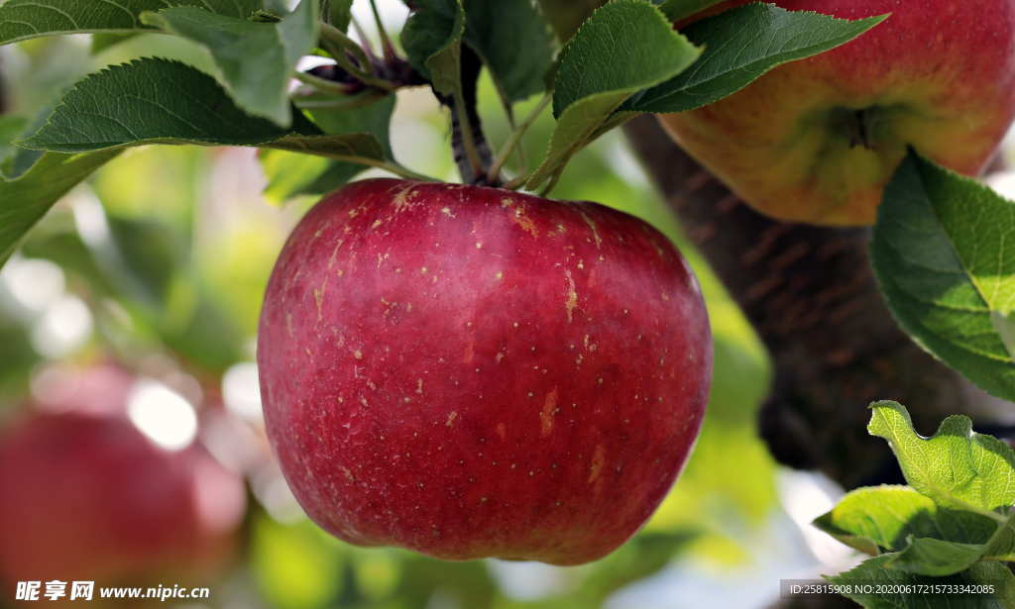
Operator: Kindly provide the distance between the red apple at (x=480, y=371) and the green leaf at (x=177, y=117).
Robot: approximately 68 millimetres
Operator: The apple stem at (x=469, y=126) — depth?
Robot: approximately 301 millimetres
Operator: Guess how far the green leaf at (x=177, y=117) is from the lens.
Robot: approximately 274 millimetres
Operator: camera to the red apple at (x=480, y=371) distance pls
Robot: approximately 269 millimetres
Operator: Camera-to-point at (x=484, y=321) range?
Robot: approximately 269 millimetres
